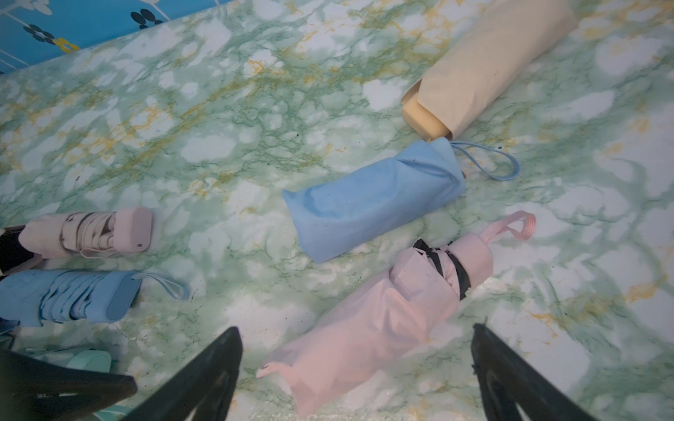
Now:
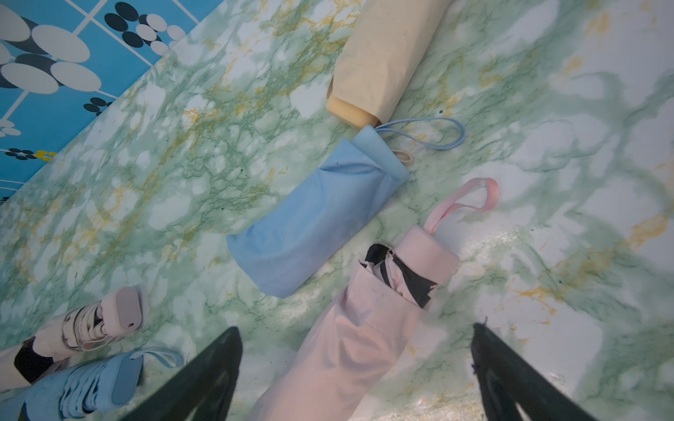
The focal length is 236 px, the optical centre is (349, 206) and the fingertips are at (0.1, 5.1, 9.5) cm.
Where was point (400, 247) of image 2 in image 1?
[456, 247]
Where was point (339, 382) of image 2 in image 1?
[376, 344]
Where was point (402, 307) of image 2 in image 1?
[448, 296]
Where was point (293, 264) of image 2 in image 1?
[345, 234]
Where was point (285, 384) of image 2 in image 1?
[319, 336]
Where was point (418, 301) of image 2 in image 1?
[460, 296]
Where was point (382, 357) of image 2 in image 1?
[415, 334]
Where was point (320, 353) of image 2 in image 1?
[365, 315]
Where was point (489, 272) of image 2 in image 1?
[510, 291]
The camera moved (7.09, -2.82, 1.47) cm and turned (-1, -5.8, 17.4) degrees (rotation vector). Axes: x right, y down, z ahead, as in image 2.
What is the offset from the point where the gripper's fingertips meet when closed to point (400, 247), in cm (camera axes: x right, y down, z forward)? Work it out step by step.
In image 1: (456, 247)
Lens distortion: small
With the camera's turn undone = (456, 247) rotated by (1, 5.8, -17.4) degrees = (493, 206)
Parallax in x = 493 − 400 = 93 px
Pixels from centre = 493 − 349 = 144 px
Depth = (focal length × move right − pixels from centre × move ahead) ÷ parallax = (236 × 7.09 − 144 × 1.47) ÷ 93 = (1673.24 − 211.68) ÷ 93 = 1461.56 ÷ 93 = 15.7 cm
Right of the camera = (x − centre x) × depth ÷ focal length = (400 − 349) × 15.7 ÷ 236 = 3.4 cm
Down from the camera = (y − centre y) × depth ÷ focal length = (247 − 206) × 15.7 ÷ 236 = 2.7 cm
Offset = (right, down, depth) − fingertips = (3.4, 2.7, 15.7) − (0.1, 5.1, 9.5) = (3.3, -2.4, 6.2) cm
Between the fingers? no
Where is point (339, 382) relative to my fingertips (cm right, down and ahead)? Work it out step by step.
In image 1: (376, 344)
Lens distortion: small
With the camera's turn undone = (376, 344) rotated by (1, 5.8, -17.4) degrees = (440, 324)
Parallax in x = 440 − 339 = 101 px
Pixels from centre = 440 − 349 = 91 px
Depth = (focal length × move right − pixels from centre × move ahead) ÷ parallax = (236 × 7.09 − 91 × 1.47) ÷ 101 = (1673.24 − 133.77) ÷ 101 = 1539.47 ÷ 101 = 15.2 cm
Right of the camera ≈ -0.7 cm
Down from the camera ≈ 10.7 cm
Offset = (right, down, depth) − fingertips = (-0.7, 10.7, 15.2) − (0.1, 5.1, 9.5) = (-0.8, 5.6, 5.7) cm
Between the fingers? no
